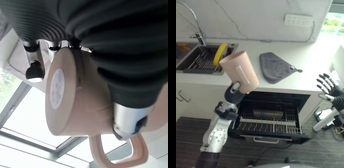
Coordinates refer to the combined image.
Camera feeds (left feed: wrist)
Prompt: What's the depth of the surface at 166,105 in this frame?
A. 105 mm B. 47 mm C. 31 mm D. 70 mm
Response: A.

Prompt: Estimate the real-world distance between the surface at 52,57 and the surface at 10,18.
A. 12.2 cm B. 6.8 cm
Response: B.

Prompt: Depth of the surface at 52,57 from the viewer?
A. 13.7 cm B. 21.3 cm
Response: A.

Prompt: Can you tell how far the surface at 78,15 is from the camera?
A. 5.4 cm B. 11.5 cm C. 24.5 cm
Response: A.

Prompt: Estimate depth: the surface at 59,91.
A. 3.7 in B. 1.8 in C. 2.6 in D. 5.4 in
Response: A.

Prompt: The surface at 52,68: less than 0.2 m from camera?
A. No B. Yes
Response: B.

